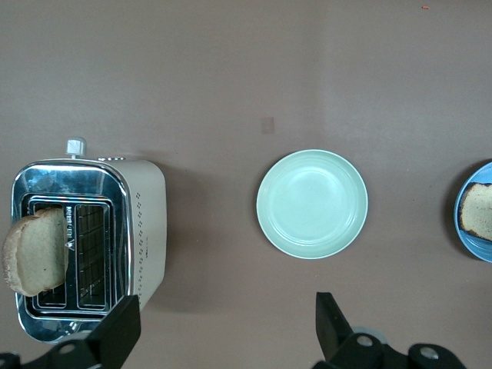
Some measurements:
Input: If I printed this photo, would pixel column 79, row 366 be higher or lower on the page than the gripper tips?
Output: lower
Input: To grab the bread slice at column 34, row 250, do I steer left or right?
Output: left
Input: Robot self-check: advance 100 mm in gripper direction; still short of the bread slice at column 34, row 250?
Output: yes
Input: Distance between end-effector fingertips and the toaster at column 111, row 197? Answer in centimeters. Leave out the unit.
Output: 26.5
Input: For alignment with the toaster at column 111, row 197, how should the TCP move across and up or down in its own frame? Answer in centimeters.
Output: 16.0 left; 3.1 up
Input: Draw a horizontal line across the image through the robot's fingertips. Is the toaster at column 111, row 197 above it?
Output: yes
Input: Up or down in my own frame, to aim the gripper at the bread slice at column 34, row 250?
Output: down
